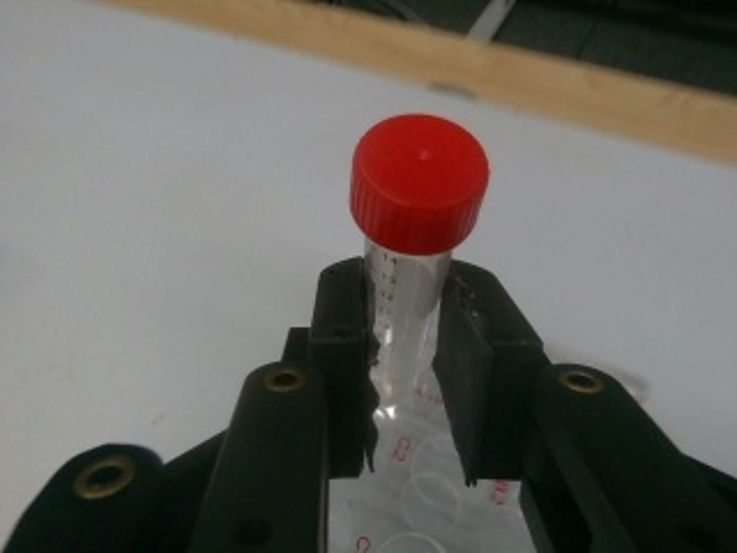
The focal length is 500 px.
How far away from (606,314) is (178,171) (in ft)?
0.748

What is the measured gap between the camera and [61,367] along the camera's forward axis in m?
0.205

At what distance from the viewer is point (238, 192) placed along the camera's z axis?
0.864ft

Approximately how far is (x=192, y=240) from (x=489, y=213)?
0.150m

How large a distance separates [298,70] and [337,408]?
29.6 cm

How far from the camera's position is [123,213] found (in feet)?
0.834

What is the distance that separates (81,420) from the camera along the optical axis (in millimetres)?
193

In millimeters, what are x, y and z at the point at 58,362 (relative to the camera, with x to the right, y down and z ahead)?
(-131, 37, 206)

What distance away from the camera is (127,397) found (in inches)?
7.82

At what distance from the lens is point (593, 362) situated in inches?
8.25

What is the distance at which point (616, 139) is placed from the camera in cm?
28.8

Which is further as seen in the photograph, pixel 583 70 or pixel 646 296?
pixel 583 70

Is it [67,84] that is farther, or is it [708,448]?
[67,84]

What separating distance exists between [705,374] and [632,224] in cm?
8.0

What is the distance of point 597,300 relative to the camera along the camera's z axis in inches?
8.94

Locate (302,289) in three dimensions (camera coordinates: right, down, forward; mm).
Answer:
(-30, 6, 229)

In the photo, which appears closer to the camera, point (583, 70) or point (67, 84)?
point (67, 84)
